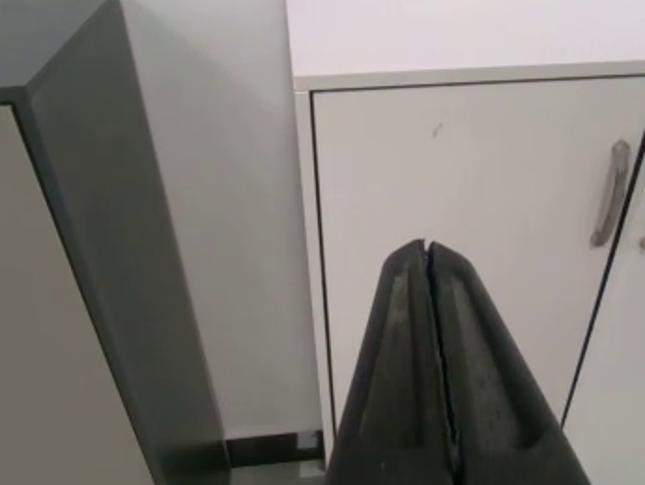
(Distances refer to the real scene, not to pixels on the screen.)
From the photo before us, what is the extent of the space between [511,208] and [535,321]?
0.423 feet

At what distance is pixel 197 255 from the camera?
0.801 m

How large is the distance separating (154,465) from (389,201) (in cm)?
36.5

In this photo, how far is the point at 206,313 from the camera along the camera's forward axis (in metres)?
0.860

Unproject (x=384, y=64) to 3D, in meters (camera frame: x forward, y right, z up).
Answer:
(0.401, 0.039, 0.112)

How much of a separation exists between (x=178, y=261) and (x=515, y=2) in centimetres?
47.9

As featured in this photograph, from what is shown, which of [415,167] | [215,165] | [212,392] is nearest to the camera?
[415,167]

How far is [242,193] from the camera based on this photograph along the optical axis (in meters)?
0.754

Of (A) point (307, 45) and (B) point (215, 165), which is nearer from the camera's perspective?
(A) point (307, 45)

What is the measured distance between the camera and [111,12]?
59.4 cm

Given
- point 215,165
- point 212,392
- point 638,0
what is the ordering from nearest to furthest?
1. point 638,0
2. point 215,165
3. point 212,392

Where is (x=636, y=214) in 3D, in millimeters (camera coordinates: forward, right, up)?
(472, 246, 22)

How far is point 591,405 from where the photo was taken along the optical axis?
61.3cm

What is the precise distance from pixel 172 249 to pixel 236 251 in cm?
8.4

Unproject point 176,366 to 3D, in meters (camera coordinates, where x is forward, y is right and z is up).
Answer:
(0.720, -0.166, -0.142)

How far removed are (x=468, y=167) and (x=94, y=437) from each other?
0.410m

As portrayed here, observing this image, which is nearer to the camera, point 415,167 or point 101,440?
point 415,167

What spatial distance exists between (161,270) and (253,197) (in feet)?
0.464

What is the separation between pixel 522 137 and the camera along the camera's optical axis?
0.425 meters

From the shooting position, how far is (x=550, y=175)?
0.446 meters

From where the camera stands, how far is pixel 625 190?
0.457 m

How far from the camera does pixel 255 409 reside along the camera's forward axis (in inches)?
38.88

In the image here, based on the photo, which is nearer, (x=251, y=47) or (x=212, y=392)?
(x=251, y=47)
